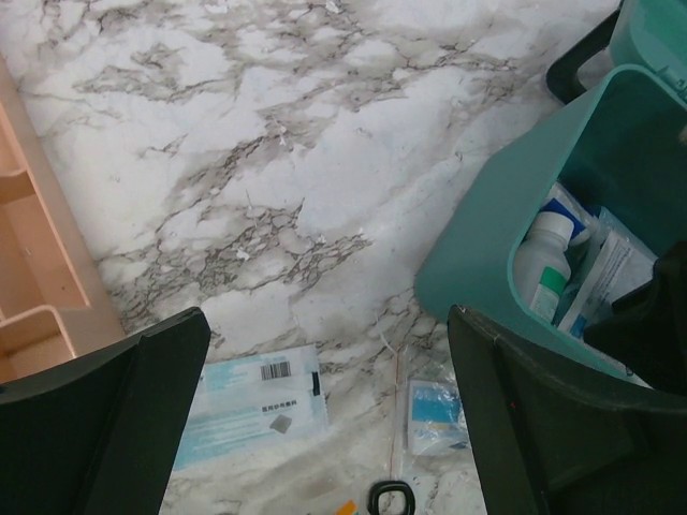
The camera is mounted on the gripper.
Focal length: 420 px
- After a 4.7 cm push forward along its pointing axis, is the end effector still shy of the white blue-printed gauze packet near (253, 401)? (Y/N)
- N
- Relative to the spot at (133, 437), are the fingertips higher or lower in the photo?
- higher
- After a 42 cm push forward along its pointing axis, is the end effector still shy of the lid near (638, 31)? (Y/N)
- N
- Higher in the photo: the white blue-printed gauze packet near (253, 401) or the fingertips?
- the fingertips
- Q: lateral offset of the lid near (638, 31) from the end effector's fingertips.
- right 17.8 cm
